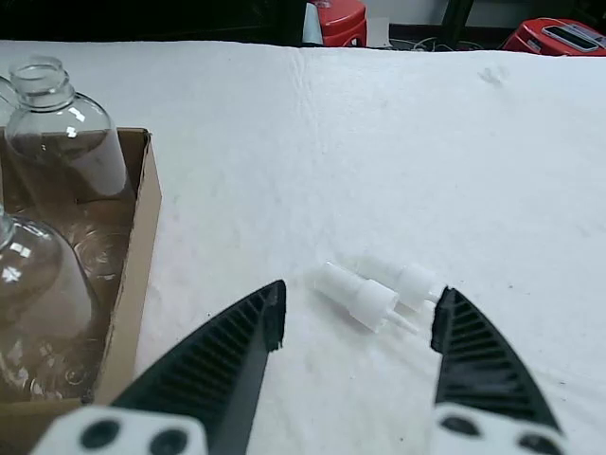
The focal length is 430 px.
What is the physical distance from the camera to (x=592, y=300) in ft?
0.802

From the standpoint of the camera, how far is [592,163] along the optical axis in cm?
32.6

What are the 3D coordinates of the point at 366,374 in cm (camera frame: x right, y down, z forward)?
(3.4, 7.3, 20.7)

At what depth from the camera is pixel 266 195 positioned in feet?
0.917

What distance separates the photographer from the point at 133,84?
13.91 inches

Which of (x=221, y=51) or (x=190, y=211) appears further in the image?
(x=221, y=51)

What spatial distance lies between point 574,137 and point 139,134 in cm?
32.9

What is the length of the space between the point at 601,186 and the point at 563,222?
0.190ft

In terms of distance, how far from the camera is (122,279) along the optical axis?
18.0cm

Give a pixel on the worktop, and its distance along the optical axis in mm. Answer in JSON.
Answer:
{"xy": [492, 142], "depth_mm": 335}

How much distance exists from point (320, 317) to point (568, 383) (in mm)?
125

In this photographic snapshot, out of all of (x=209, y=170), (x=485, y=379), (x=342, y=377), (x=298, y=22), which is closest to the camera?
(x=485, y=379)

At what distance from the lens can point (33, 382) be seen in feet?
0.617

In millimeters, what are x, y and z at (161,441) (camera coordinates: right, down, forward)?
(-22, 35, 70)

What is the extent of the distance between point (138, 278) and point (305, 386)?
0.309ft

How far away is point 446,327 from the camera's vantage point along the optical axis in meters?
0.117

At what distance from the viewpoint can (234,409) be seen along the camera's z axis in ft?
0.288

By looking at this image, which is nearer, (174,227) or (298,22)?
(174,227)
